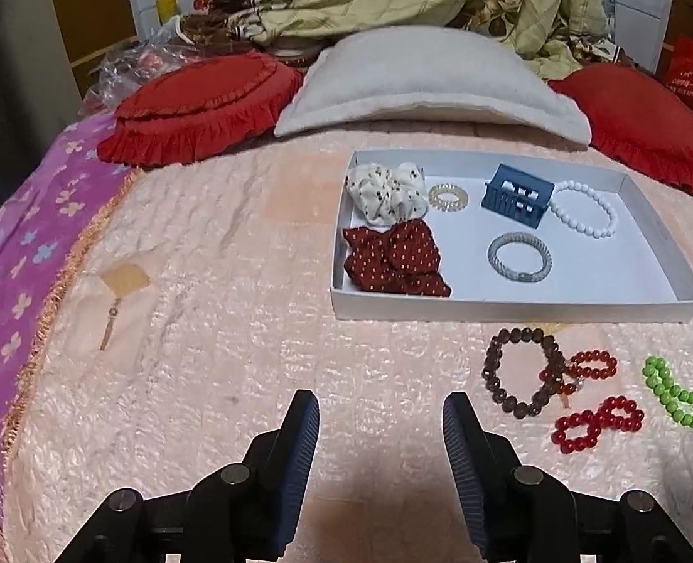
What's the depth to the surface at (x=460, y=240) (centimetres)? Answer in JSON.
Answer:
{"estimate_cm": 34.1}
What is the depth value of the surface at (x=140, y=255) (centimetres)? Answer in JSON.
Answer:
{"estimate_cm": 37.2}
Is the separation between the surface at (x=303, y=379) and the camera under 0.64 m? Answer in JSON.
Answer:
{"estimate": true}
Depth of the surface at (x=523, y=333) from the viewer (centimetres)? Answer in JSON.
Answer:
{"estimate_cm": 26.7}
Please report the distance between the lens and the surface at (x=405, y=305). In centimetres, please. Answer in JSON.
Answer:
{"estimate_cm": 27.3}
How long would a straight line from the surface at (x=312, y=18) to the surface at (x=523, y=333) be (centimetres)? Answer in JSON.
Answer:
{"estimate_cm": 83.6}
